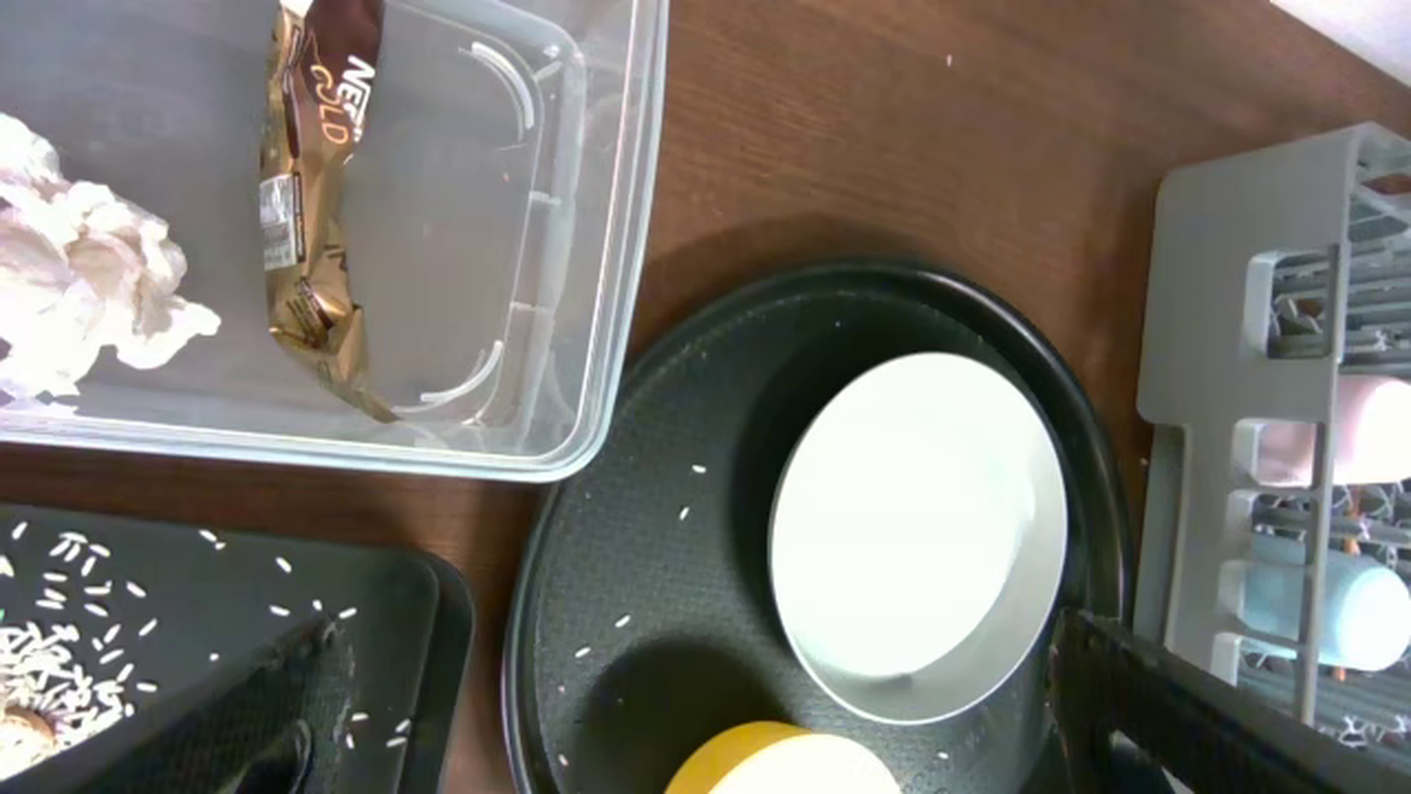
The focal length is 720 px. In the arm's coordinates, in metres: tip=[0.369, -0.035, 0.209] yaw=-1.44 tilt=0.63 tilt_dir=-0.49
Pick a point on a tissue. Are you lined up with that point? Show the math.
Tissue: at (91, 256)
Going straight down, the gripper lands at: (497, 496)
Error right in the picture: about -0.123 m
Error up in the picture: about 0.078 m
Picture right, in the arm's axes = (cos(yaw), sin(yaw)) = (cos(-1.44), sin(-1.44)) = (0.130, -0.991)
Picture up, in the arm's axes = (-sin(yaw), cos(yaw)) = (0.991, 0.130)
Move = error right * picture right + error up * picture up = -0.123 * (0.130, -0.991) + 0.078 * (0.991, 0.130) = (0.061, 0.132) m
Target = tip + move = (0.369, -0.035) + (0.061, 0.132) = (0.430, 0.097) m
Length of the move = sqrt(0.061^2 + 0.132^2) = 0.145 m
Lined up (within 0.02 m)? 0.145 >= 0.02, so no
